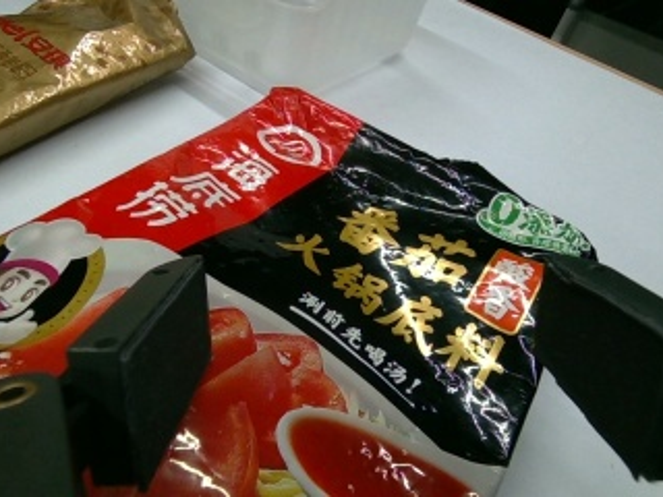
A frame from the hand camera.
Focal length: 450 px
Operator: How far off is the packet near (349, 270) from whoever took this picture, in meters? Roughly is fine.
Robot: ~0.15 meters
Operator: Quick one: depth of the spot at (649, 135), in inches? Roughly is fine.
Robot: ~12 inches
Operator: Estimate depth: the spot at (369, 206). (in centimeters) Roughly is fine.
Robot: ~17 centimeters
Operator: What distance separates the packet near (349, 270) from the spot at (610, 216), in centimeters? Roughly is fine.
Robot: ~17 centimeters
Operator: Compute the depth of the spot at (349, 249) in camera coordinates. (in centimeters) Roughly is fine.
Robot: ~15 centimeters
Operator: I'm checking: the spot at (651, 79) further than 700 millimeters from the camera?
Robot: Yep
